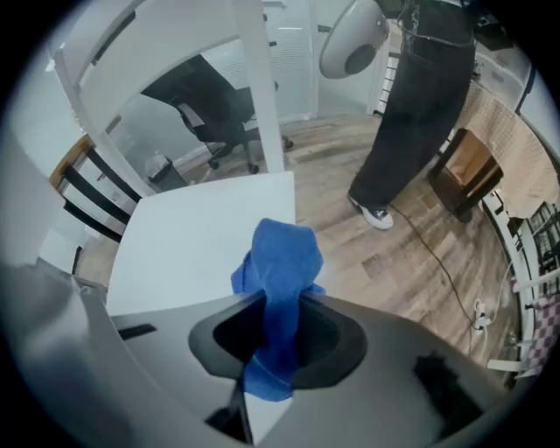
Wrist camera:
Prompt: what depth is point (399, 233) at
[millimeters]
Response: 543 mm

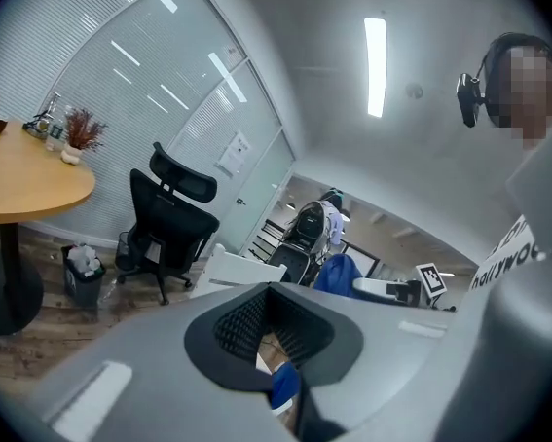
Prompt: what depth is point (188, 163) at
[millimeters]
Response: 1226 mm

